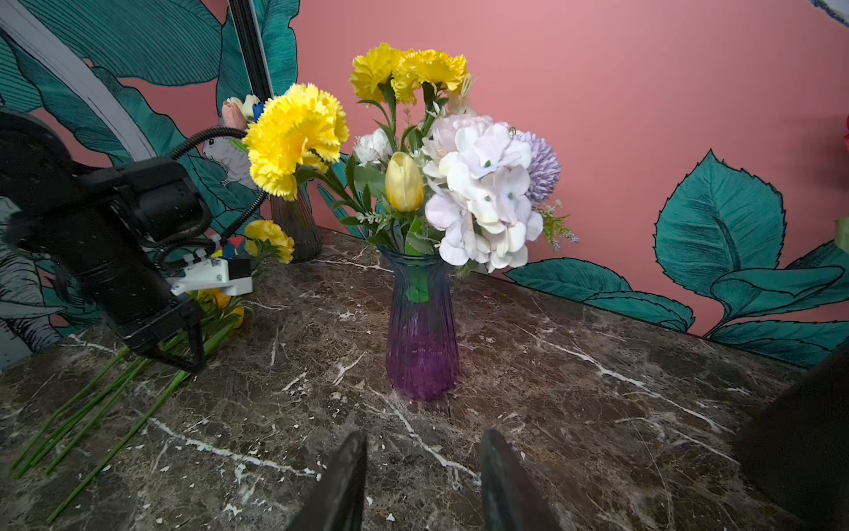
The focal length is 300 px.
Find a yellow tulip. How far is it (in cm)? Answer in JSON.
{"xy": [405, 181], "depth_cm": 23.4}
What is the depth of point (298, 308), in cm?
57.3
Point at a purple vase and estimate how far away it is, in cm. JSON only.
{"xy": [422, 349], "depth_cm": 36.9}
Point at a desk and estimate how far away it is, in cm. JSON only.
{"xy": [574, 413], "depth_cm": 39.9}
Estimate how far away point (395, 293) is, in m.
0.362
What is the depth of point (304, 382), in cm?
44.0
